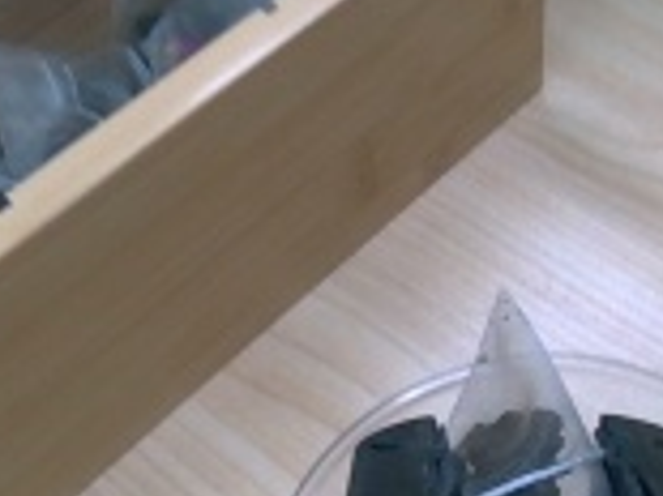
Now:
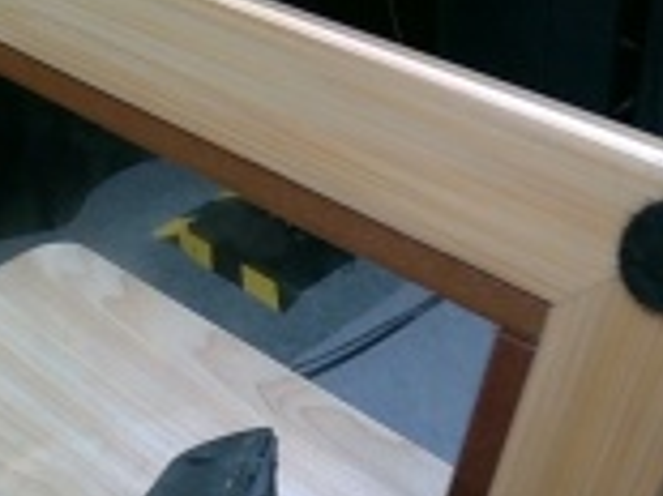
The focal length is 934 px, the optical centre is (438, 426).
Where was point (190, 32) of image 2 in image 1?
out of view
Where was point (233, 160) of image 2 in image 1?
out of view
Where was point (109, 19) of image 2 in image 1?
out of view
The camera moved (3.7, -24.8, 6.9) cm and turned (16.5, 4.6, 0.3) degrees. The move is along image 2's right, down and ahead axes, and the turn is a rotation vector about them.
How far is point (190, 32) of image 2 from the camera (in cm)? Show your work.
Same point in image 1: out of view, so can't triangulate
Estimated depth ≈ 9.6 cm
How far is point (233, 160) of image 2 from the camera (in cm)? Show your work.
Same point in image 1: out of view, so can't triangulate
Estimated depth ≈ 9.7 cm
